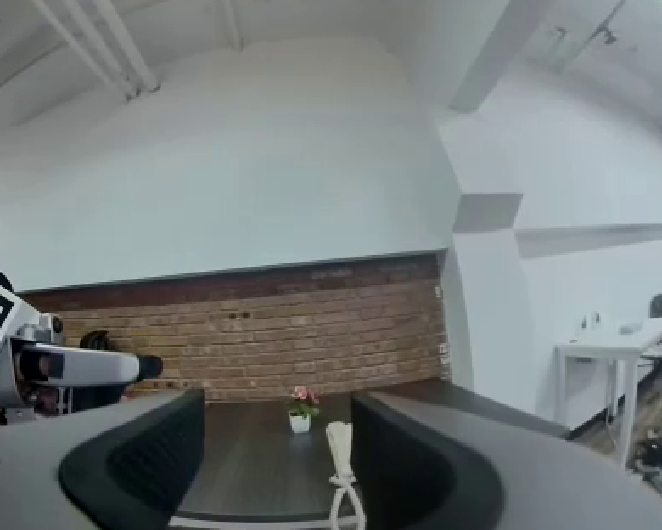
Question: Depth check: is the surface at [425, 242] in front of the surface at [55, 372] from the camera's point of view?
Answer: no

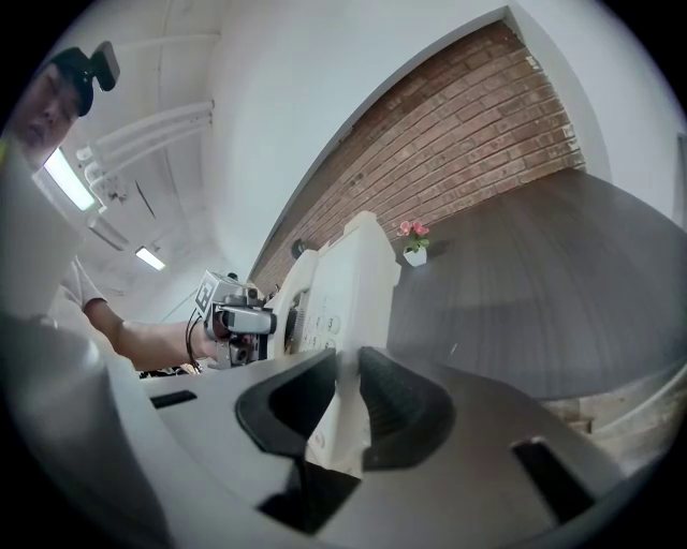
Question: Depth check: is the surface at [318, 296] in front of the surface at [215, 161] from the camera's point of view?
Answer: yes

